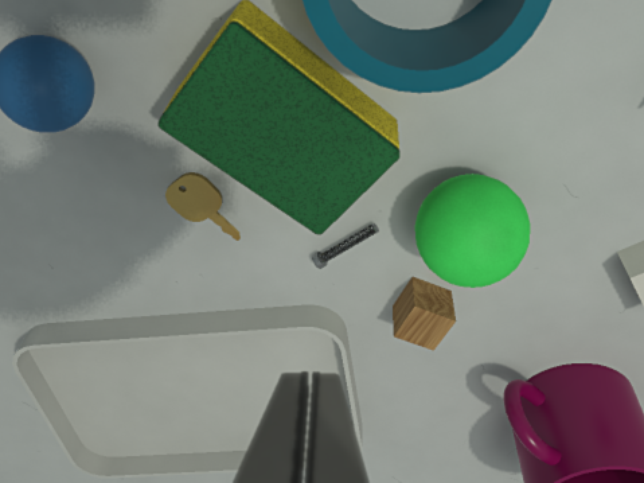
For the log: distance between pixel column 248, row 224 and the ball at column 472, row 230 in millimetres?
130 mm
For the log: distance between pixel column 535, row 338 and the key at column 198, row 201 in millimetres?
223 mm
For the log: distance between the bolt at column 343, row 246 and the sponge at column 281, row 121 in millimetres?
99 mm
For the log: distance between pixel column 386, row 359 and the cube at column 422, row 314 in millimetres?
72 mm
